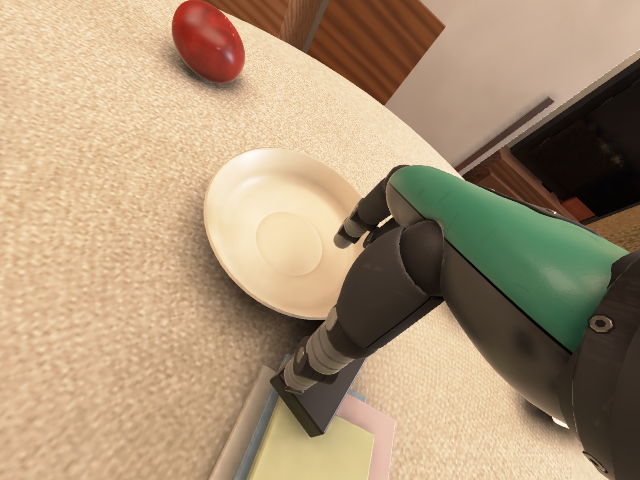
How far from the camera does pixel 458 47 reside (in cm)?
116.5

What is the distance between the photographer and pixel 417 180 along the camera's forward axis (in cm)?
11.9

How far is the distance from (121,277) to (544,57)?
1.69 meters

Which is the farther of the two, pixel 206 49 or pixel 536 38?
pixel 536 38

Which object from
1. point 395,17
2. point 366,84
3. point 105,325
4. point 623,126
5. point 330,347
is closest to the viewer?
point 330,347

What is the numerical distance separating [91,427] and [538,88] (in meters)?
1.78

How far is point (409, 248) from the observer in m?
0.09

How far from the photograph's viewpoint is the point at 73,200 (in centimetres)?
21.1

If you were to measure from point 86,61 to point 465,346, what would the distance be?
0.61 meters

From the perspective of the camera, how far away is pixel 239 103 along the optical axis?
37.1cm

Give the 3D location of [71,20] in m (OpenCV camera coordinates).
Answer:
(-0.298, -0.264, 0.294)

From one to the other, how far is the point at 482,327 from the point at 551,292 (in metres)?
0.02

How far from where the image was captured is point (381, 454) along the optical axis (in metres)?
0.21

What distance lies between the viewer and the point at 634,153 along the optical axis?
152.3 cm

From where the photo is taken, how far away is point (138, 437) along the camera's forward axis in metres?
0.17

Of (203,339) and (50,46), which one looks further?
(50,46)

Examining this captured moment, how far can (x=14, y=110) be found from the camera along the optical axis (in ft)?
0.72

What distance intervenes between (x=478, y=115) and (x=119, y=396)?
1716 mm

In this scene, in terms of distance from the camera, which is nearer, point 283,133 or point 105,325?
point 105,325

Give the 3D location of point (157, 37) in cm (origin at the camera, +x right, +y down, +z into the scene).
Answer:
(-23.3, -29.0, 35.1)

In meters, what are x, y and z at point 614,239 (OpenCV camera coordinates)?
(1.547, -0.003, 1.285)

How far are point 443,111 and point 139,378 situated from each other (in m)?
1.66

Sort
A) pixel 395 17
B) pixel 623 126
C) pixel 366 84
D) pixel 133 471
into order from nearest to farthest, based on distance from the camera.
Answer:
pixel 133 471 → pixel 395 17 → pixel 366 84 → pixel 623 126
